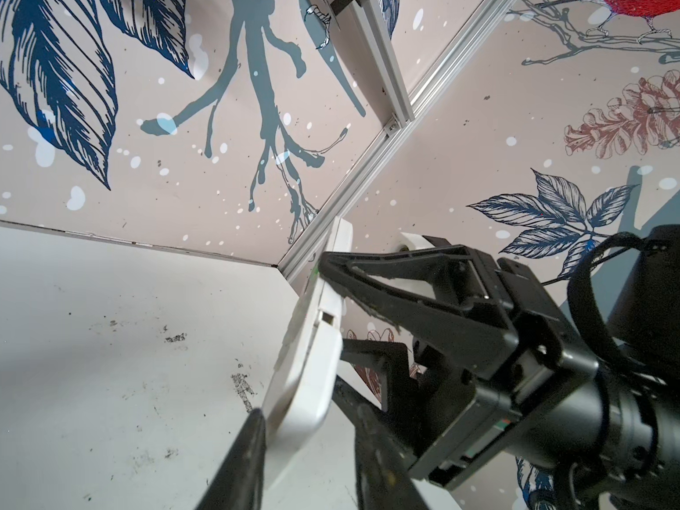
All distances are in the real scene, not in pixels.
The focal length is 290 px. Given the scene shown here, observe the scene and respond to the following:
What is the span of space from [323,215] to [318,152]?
16.4cm

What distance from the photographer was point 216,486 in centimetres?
6.2

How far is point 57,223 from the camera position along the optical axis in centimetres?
30.8

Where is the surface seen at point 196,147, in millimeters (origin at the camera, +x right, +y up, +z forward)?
(-200, 139, 388)

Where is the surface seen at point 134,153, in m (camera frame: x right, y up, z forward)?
(-0.253, 0.116, 0.336)

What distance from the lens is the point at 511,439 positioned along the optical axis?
135 millimetres

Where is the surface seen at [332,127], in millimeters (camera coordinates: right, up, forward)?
(-16, 223, 551)

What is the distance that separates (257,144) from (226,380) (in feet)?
1.068

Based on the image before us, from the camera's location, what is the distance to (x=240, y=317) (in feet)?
1.379

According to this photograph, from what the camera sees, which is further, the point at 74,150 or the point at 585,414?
the point at 74,150

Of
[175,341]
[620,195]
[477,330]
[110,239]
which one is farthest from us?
[620,195]

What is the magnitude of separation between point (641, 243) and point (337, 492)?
32.7 centimetres

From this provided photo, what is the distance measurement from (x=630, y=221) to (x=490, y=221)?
0.182 metres

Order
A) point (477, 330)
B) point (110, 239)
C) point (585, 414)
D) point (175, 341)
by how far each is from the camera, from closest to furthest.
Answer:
1. point (477, 330)
2. point (585, 414)
3. point (175, 341)
4. point (110, 239)

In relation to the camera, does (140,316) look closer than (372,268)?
No

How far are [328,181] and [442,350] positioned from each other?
0.565 m

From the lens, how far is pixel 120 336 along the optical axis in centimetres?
25.9

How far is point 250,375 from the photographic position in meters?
0.350

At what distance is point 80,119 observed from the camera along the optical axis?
0.277m

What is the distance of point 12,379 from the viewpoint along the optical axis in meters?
0.177

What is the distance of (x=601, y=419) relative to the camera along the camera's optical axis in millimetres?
140

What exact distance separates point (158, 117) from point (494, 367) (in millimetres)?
399

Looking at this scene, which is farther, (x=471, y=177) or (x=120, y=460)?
(x=471, y=177)
